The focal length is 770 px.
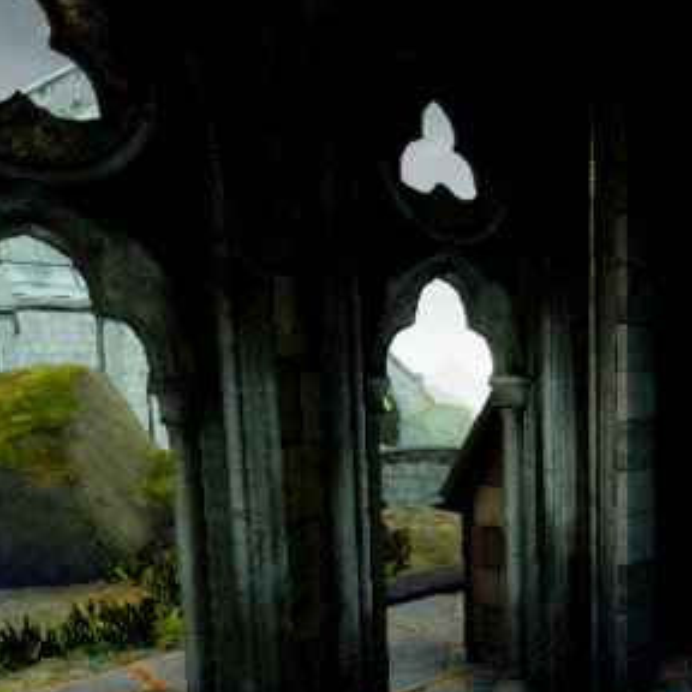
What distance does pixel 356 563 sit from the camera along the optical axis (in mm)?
3896

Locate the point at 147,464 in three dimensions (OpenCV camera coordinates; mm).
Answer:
(-3662, 2309, 14745)

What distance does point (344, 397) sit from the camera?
12.8 ft

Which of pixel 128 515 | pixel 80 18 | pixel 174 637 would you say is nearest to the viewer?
pixel 80 18

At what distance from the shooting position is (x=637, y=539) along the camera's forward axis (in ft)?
15.8

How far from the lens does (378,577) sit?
161 inches

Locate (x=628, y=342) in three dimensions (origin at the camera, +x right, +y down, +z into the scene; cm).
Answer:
(182, -1, 485)

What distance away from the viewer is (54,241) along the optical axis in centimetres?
335

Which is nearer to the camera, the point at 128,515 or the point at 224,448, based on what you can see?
the point at 224,448

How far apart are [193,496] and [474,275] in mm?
2159

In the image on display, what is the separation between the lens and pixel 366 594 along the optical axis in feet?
12.7

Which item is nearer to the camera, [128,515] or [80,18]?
[80,18]

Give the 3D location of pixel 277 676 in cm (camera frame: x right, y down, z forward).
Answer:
(-33, 159, 353)

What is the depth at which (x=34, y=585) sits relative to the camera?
11171mm

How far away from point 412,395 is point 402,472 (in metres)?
12.8

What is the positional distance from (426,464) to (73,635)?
1950 centimetres

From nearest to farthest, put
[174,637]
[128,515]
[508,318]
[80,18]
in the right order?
1. [80,18]
2. [508,318]
3. [174,637]
4. [128,515]

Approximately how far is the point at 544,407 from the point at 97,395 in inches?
459

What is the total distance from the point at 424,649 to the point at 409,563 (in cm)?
376

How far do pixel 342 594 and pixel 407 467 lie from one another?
23501 millimetres

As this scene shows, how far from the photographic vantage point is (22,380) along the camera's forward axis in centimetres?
1485

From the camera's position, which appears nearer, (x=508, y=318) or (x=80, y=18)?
(x=80, y=18)

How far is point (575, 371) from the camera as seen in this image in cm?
490
